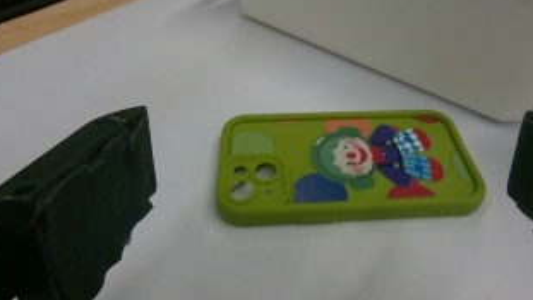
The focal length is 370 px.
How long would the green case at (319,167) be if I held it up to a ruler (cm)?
14.8 cm
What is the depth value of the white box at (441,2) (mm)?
232 mm
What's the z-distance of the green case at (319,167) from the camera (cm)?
21.6 cm
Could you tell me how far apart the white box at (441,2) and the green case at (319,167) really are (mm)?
127 mm
